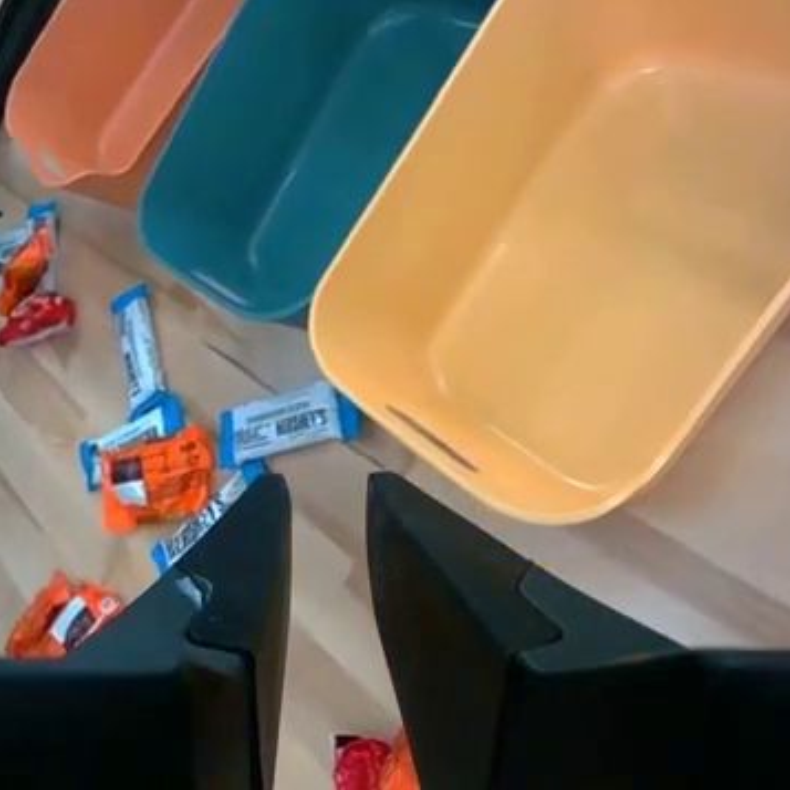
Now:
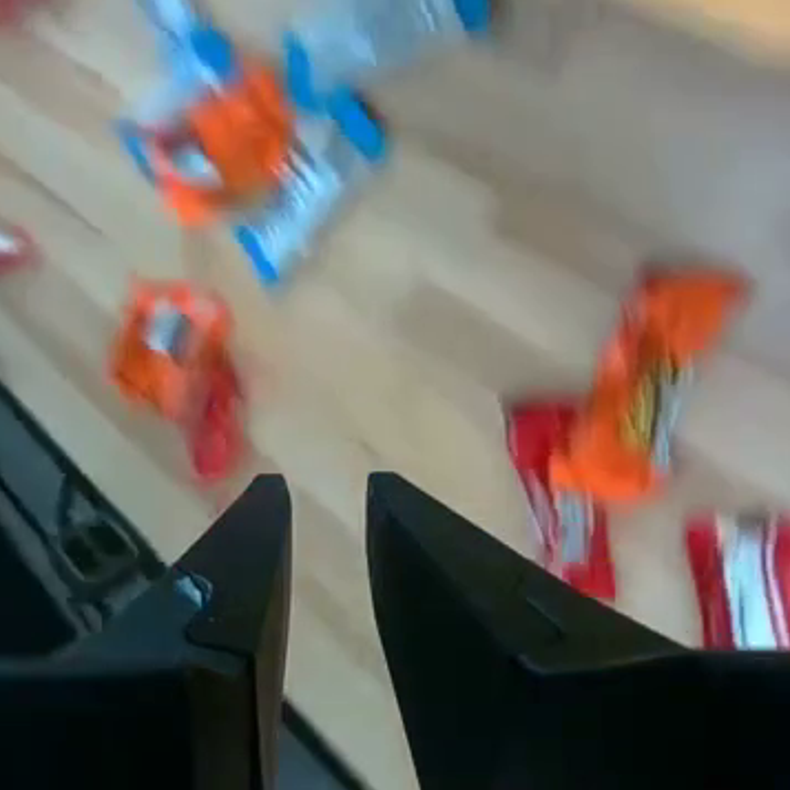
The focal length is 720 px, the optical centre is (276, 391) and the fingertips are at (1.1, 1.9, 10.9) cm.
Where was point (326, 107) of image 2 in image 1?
[241, 469]
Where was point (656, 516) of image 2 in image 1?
out of view
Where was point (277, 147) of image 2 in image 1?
[198, 488]
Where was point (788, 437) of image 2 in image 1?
out of view
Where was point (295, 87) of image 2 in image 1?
[223, 452]
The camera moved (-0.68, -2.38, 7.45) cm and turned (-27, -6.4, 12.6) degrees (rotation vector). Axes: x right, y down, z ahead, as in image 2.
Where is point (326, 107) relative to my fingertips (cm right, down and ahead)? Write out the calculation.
Same point in image 1: (241, 469)
Lens distortion: small
Without the rotation = (241, 469) rotated by (27, 6.4, -12.6) degrees = (302, 117)
Shift in x = 302 - 326 = -24 px
Pixels from centre = 302 - 276 = 26 px
Depth = (focal length * move right - pixels from centre * move ahead) / shift = (720 * (-0.68) - 26 * 7.45) / (-24) = (-489.6 - 193.7) / (-24) = -683.3 / (-24) = 28.5 cm
Right of the camera = (x - centre x) * depth / focal length = (326 - 276) * 28.5 / 720 = 2.0 cm
Down from the camera = (y - centre y) * depth / focal length = (107 - 391) * 28.5 / 720 = -11.2 cm
Offset = (right, down, depth) - fingertips = (2.0, -11.2, 28.5) - (1.1, 1.9, 10.9) = (0.9, -13.1, 17.6) cm
Between the fingers? no
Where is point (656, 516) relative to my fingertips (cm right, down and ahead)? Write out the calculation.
Same point in image 1: out of view, so can't triangulate
Depth by eye ≈ 24.4 cm
Right of the camera = (x - centre x) * depth / focal length = (656 - 276) * 24.4 / 720 = 12.9 cm
Down from the camera = (y - centre y) * depth / focal length = (516 - 391) * 24.4 / 720 = 4.2 cm
Offset = (right, down, depth) - fingertips = (12.9, 4.2, 24.4) - (1.1, 1.9, 10.9) = (11.8, 2.3, 13.5) cm
Between the fingers? no
